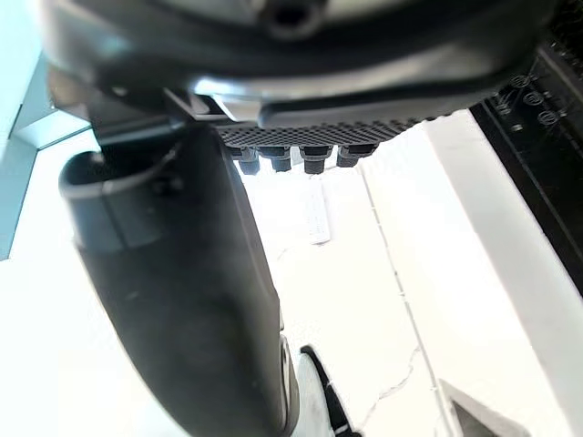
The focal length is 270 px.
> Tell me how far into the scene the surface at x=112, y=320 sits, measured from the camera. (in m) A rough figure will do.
0.05 metres
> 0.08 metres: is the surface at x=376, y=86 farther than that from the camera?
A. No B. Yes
A. No
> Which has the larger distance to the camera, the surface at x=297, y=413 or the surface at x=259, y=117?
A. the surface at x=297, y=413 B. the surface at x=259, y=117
A. the surface at x=297, y=413
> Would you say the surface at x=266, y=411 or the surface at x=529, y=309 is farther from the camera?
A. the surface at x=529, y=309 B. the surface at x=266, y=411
A. the surface at x=529, y=309
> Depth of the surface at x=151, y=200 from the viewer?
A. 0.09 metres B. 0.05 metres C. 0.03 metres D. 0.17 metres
B. 0.05 metres
